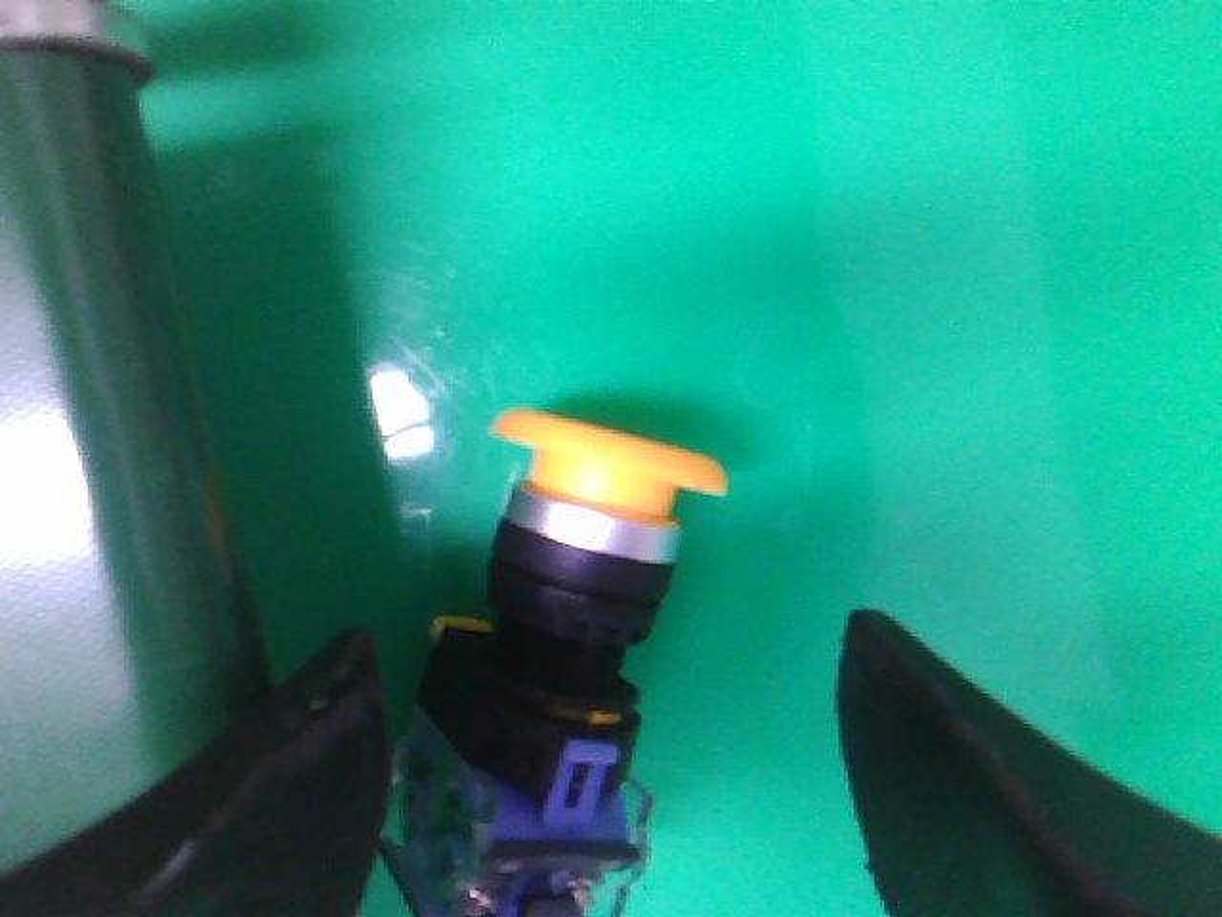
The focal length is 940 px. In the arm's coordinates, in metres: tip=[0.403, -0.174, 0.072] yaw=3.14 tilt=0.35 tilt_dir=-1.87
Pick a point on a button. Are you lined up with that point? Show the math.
Button: pixel (573, 574)
Where the gripper would land: (611, 649)
Offset right in the picture ≈ -0.005 m
Offset up in the picture ≈ 0.011 m
Picture right, in the arm's axes = (cos(yaw), sin(yaw)) = (cos(3.14), sin(3.14)) = (-1.000, 0.002)
Picture up, in the arm's axes = (-sin(yaw), cos(yaw)) = (-0.002, -1.000)
Move = offset right * picture right + offset up * picture up = -0.005 * (-1.000, 0.002) + 0.011 * (-0.002, -1.000) = (0.005, -0.011) m
New position = tip + move = (0.403, -0.174) + (0.005, -0.011) = (0.408, -0.185) m
Length of the move = sqrt(0.005^2 + (-0.011)^2) = 0.012 m
Lined up (within 0.02 m)? 0.012 < 0.02, so yes
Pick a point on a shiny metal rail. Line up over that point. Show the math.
Shiny metal rail: pixel (75, 478)
Where the gripper would land: (611, 649)
Offset right in the picture ≈ -0.059 m
Offset up in the picture ≈ 0.029 m
Picture right, in the arm's axes = (cos(yaw), sin(yaw)) = (cos(3.14), sin(3.14)) = (-1.000, 0.002)
Picture up, in the arm's axes = (-sin(yaw), cos(yaw)) = (-0.002, -1.000)
Move = offset right * picture right + offset up * picture up = -0.059 * (-1.000, 0.002) + 0.029 * (-0.002, -1.000) = (0.059, -0.029) m
New position = tip + move = (0.403, -0.174) + (0.059, -0.029) = (0.462, -0.203) m
Length of the move = sqrt(0.059^2 + (-0.029)^2) = 0.066 m
Lined up before the move (within 0.02 m)? 0.066 >= 0.02, so no
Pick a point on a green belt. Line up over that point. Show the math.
Green belt: pixel (957, 287)
Where the gripper would land: (611, 649)
Offset right in the picture ≈ 0.070 m
Offset up in the picture ≈ 0.056 m
Picture right, in the arm's axes = (cos(yaw), sin(yaw)) = (cos(3.14), sin(3.14)) = (-1.000, 0.002)
Picture up, in the arm's axes = (-sin(yaw), cos(yaw)) = (-0.002, -1.000)
Move = offset right * picture right + offset up * picture up = 0.070 * (-1.000, 0.002) + 0.056 * (-0.002, -1.000) = (-0.070, -0.056) m
New position = tip + move = (0.403, -0.174) + (-0.070, -0.056) = (0.333, -0.230) m
Length of the move = sqrt((-0.070)^2 + (-0.056)^2) = 0.090 m
Lined up before the move (within 0.02 m)? 0.090 >= 0.02, so no
